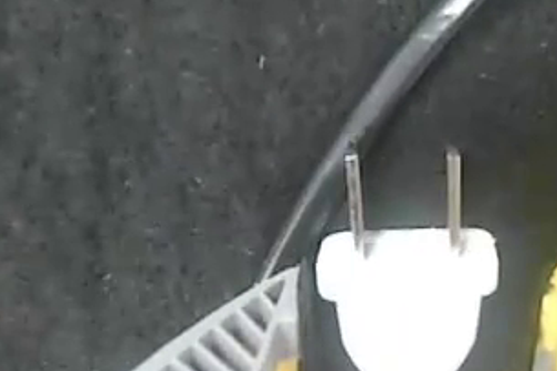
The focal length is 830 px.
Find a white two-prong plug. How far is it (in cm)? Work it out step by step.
Position in the image: (406, 289)
Opposite edges: (320, 290), (475, 332)
Size in the image = √((475 − 320)² + (332 − 290)²) = 161 px
Physical size ≈ 2.2 cm
Distance = focal length × physical size ÷ size in the image = 830 × 2.2 ÷ 161 = 11.3 cm
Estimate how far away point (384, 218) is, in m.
0.116
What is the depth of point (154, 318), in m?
0.116
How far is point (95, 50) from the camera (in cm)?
11.0
